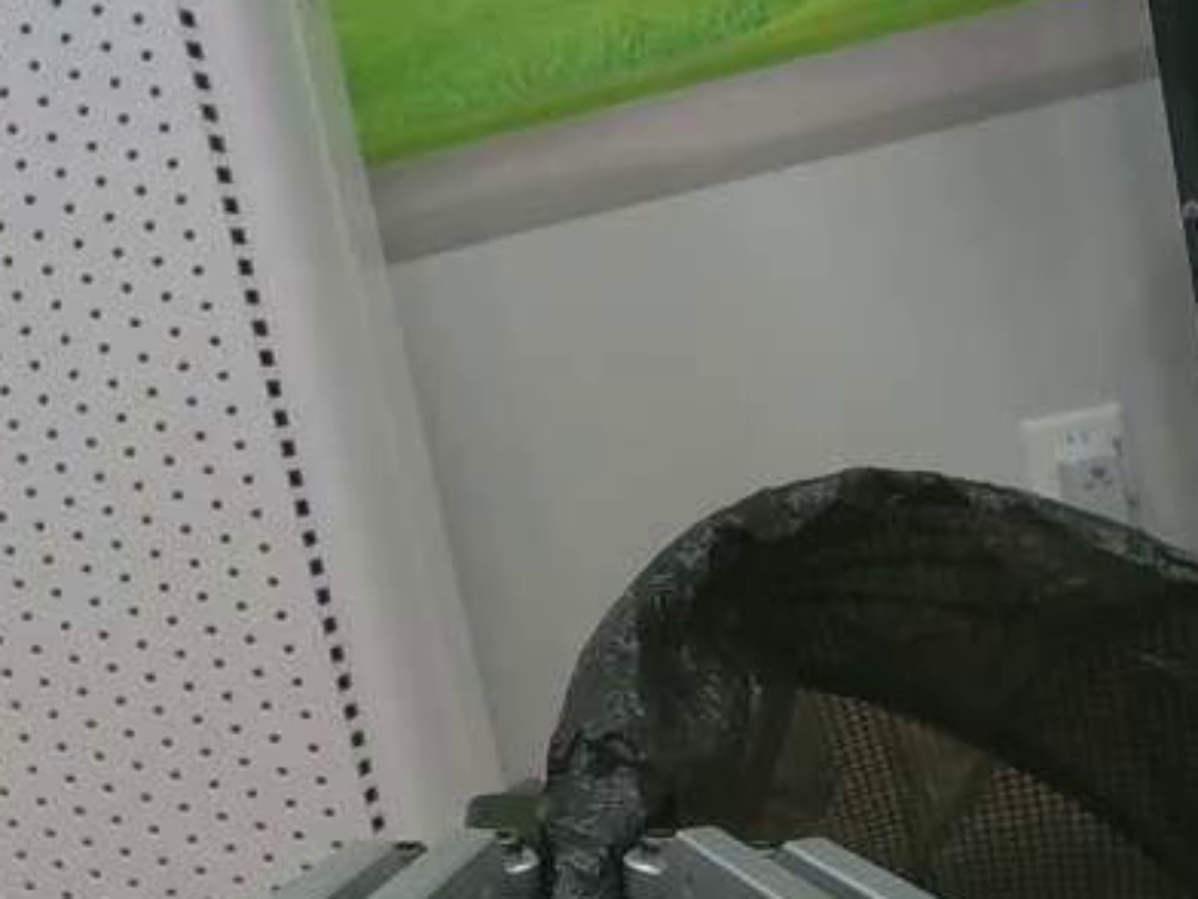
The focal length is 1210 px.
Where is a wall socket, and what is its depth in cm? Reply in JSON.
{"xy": [1074, 454], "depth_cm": 101.7}
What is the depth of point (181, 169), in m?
0.536
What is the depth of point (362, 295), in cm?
66.7
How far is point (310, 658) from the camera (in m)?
0.560
